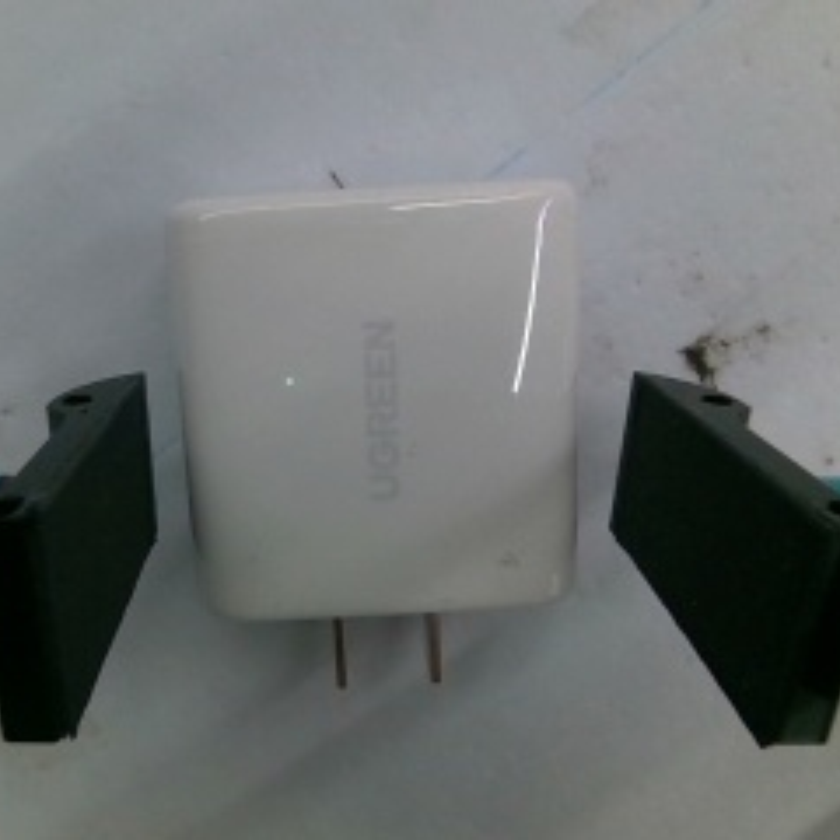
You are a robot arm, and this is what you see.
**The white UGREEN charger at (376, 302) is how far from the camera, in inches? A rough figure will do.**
The camera is 3 in from the white UGREEN charger at (376, 302).

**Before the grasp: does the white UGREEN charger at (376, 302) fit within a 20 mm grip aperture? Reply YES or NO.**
NO

